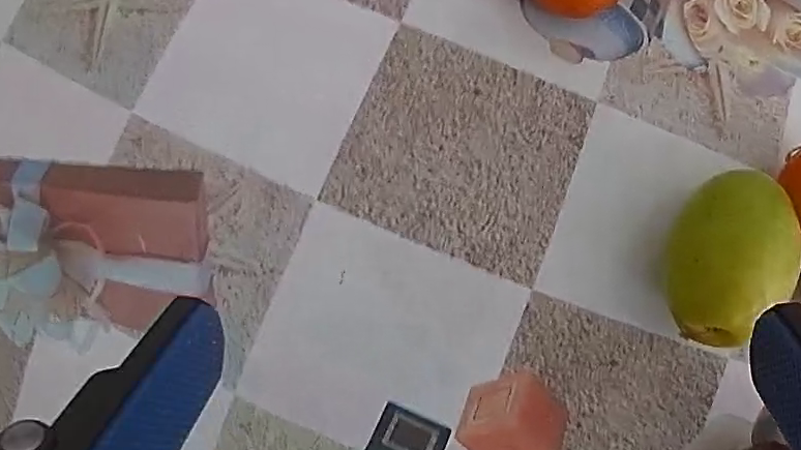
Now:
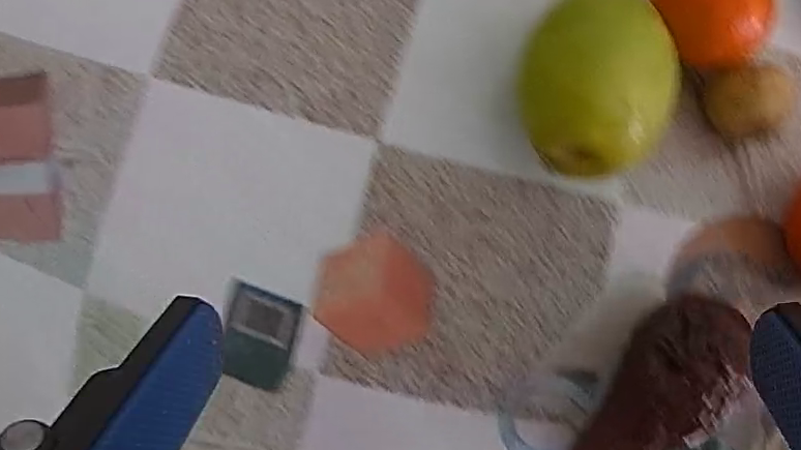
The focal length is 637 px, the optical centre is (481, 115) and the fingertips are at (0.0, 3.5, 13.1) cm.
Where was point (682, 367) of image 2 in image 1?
out of view
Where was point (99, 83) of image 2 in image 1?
[260, 194]
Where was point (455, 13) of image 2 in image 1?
[608, 172]
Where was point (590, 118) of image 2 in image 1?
[733, 304]
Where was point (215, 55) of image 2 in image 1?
[382, 187]
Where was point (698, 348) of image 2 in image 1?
out of view
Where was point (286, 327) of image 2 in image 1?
[432, 447]
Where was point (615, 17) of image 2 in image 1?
[763, 212]
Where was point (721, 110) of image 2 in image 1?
out of view
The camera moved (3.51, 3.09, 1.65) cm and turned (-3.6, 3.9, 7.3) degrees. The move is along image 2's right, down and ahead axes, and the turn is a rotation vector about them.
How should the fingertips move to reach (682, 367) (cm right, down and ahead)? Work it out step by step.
In image 1: out of view, so can't triangulate
Depth by eye ≈ 13.6 cm
Right of the camera ≈ 4.7 cm
Down from the camera ≈ 5.9 cm
From the fingertips = (right, down, depth) - fingertips = (4.7, 5.9, 13.6) - (0.0, 3.5, 13.1) = (4.7, 2.4, 0.5) cm
Would the fingertips close on that exact spot? no
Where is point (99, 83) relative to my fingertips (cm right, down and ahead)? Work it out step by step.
In image 1: (260, 194)
Lens distortion: too large to triangulate
Depth by eye ≈ 16.0 cm
Right of the camera ≈ -11.0 cm
Down from the camera ≈ -0.9 cm
From the fingertips = (right, down, depth) - fingertips = (-11.0, -0.9, 16.0) - (0.0, 3.5, 13.1) = (-11.0, -4.4, 2.9) cm
Would the fingertips close on that exact spot? no
